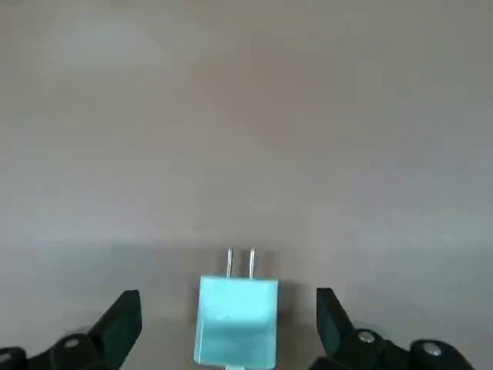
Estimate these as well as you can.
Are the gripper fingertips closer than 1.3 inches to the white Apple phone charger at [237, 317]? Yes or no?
Yes.
